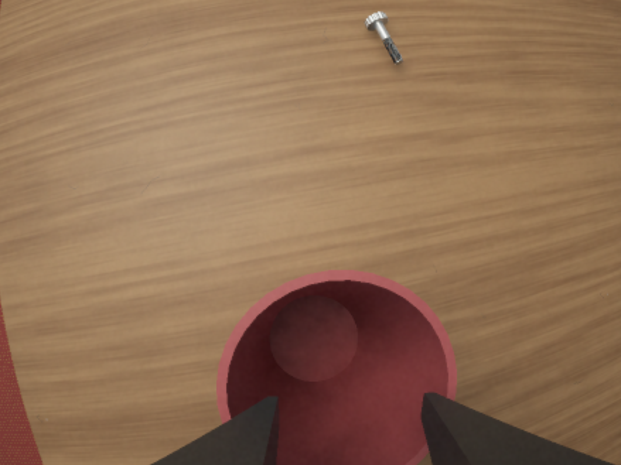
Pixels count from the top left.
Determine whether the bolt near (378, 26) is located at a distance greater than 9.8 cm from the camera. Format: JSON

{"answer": true}

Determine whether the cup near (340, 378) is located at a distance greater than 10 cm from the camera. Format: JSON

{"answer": true}

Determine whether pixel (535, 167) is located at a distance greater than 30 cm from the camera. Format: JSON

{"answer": false}

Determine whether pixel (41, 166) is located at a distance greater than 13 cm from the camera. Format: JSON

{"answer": true}

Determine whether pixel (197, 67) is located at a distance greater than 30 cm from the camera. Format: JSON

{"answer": false}

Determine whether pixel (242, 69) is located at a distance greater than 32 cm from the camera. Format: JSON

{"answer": false}

